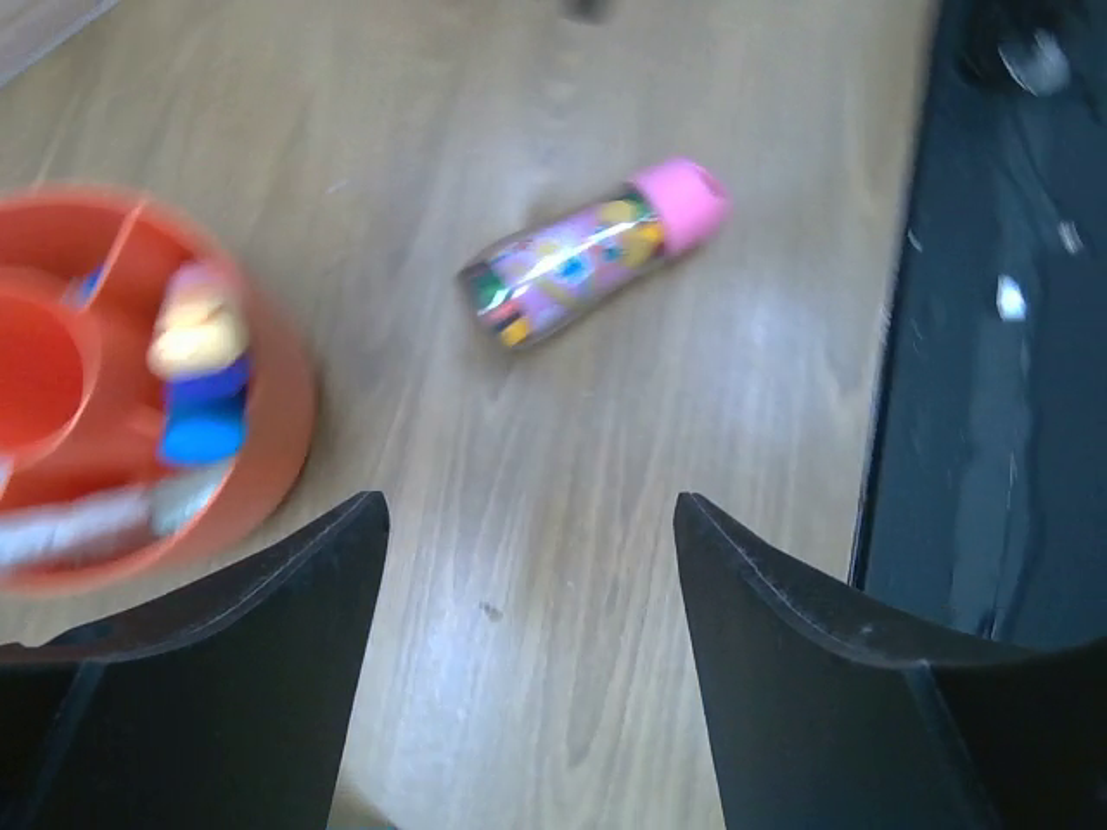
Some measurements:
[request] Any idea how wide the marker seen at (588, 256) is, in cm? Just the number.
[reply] 4.1
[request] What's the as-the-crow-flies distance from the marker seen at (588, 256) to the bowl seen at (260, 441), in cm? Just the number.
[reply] 16.0
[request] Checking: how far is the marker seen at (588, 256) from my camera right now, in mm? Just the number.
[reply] 307
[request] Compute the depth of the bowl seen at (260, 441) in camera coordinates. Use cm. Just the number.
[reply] 26.1
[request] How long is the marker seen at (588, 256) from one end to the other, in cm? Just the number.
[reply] 12.8
